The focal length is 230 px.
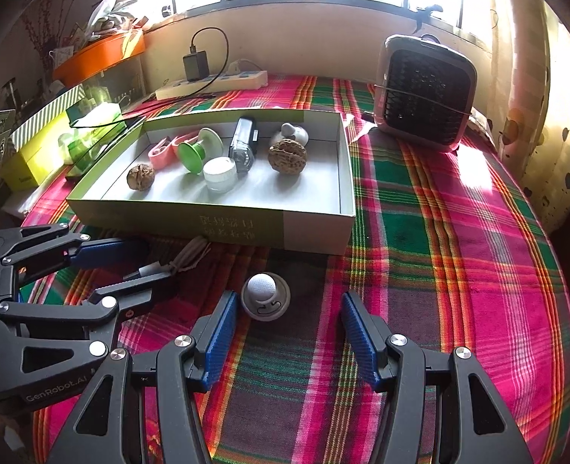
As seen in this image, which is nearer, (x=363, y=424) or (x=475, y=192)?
(x=363, y=424)

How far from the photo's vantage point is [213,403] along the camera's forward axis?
0.089 metres

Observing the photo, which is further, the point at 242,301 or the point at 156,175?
the point at 156,175

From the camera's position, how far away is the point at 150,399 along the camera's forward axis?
86mm

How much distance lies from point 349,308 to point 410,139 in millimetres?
227

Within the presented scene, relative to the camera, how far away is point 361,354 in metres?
0.080

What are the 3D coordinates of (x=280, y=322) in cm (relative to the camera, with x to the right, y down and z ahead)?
(-0.3, 4.8, 11.8)

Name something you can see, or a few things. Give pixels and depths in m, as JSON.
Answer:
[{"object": "white knob", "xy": [265, 297], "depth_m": 0.098}]

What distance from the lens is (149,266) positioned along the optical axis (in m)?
0.125

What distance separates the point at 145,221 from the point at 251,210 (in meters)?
0.083

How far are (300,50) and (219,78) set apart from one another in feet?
0.638

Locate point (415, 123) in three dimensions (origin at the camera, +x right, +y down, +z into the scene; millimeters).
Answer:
(148, -124, 212)

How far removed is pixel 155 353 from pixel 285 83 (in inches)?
19.19

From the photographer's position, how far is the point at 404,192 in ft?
0.594

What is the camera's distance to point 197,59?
35.7cm

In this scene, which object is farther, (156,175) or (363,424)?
(156,175)

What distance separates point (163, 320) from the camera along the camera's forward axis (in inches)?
4.61

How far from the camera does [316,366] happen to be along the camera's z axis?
0.102 metres
